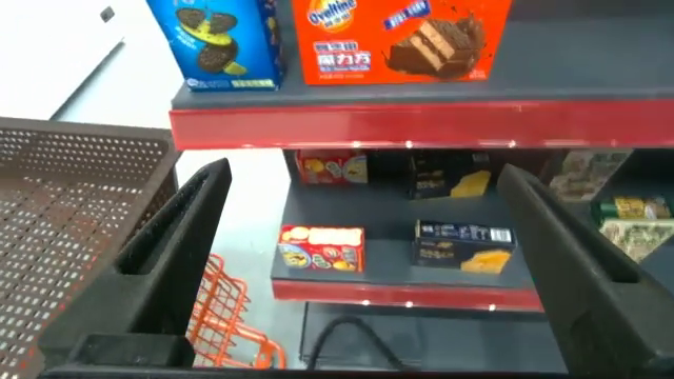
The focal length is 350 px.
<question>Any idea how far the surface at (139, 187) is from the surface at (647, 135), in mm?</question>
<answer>587 mm</answer>
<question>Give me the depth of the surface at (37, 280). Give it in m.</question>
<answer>0.415 m</answer>
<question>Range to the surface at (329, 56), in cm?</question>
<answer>31.0 cm</answer>
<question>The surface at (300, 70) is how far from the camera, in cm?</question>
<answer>35.4 cm</answer>
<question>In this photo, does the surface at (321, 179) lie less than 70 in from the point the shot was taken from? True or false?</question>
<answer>True</answer>
